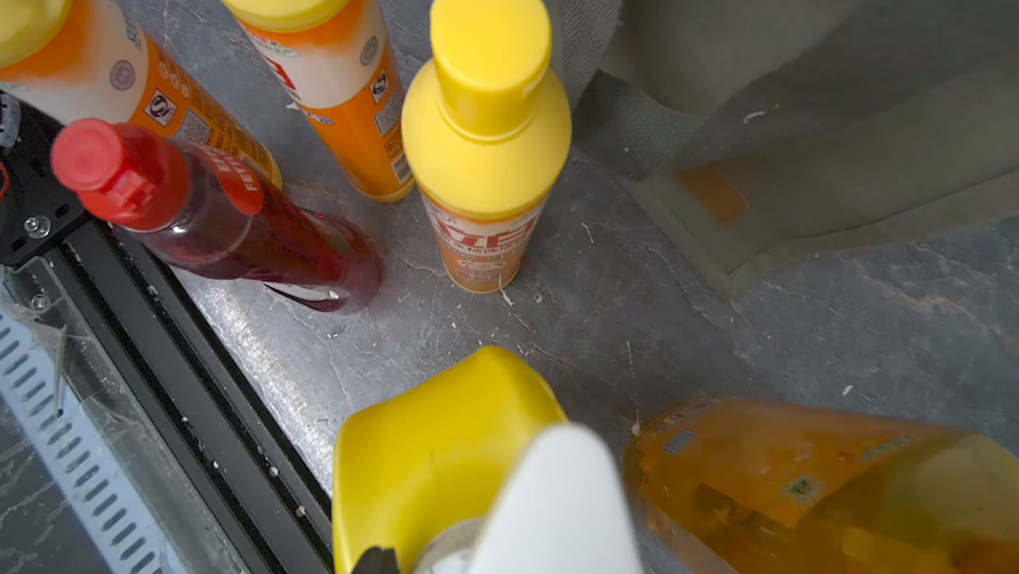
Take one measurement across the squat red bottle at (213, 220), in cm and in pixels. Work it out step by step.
Actual size: about 4.4 cm
Opposite edges: (195, 273), (237, 157)
Apparent size = sqrt((237 - 195)^2 + (273 - 157)^2) = 123 px
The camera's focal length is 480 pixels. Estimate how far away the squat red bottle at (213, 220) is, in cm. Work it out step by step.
Distance = focal length * actual size / apparent size = 480 * 4.4 / 123 = 17.2 cm
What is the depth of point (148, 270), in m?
0.343
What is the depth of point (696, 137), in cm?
18.4
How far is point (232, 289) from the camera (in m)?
0.342
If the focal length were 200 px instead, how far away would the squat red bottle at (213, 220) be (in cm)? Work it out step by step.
Distance = focal length * actual size / apparent size = 200 * 4.4 / 123 = 7.2 cm
